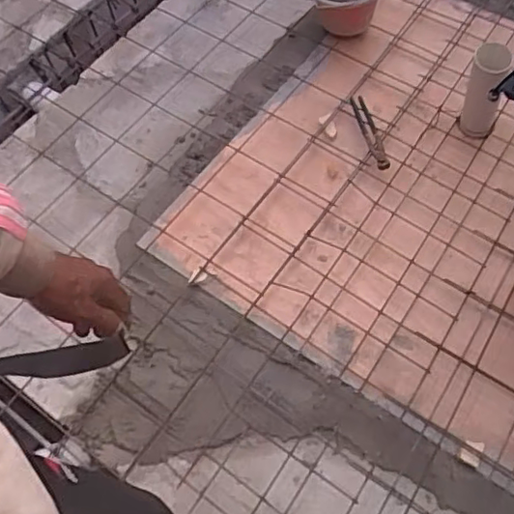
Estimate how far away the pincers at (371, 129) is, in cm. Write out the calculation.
Edges: (353, 96), (386, 169)
Real size ≈ 22.2 cm
Size in pixels = sqrt((386 - 353)^2 + (169 - 96)^2) = 80 px
Focal length ≈ 600 px
Depth = focal length * real size / size in pixels = 600 * 22.2 / 80 = 166.5 cm
